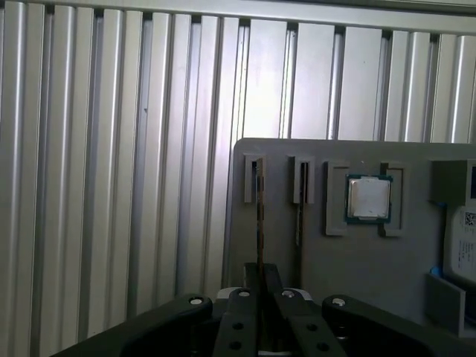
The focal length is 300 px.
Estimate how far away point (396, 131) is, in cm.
23.9
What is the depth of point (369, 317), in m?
0.10
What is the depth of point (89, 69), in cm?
23.7
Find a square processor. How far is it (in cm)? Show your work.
Position in the image: (369, 204)
Endpoints: (368, 222), (369, 176)
Span in pixels = sqrt((369 - 368)**2 + (222 - 176)**2) = 46 px
Physical span ~ 3.6 cm
Distance from the camera = focal length * physical span / span in pixels = 300 * 3.6 / 46 = 23.5 cm
